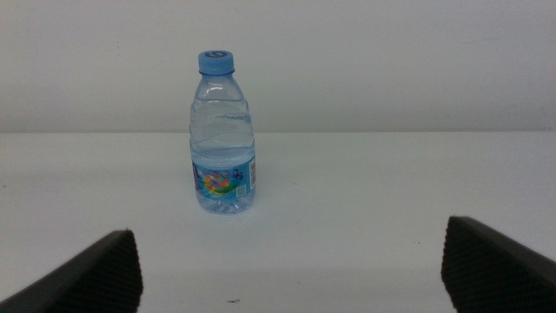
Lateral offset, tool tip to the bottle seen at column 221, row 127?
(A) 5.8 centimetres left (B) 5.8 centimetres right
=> (A) 5.8 centimetres left
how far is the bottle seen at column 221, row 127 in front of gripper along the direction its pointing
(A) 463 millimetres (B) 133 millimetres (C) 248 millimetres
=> (C) 248 millimetres
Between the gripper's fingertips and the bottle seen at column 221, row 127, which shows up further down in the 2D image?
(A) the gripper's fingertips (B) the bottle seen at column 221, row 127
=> (A) the gripper's fingertips
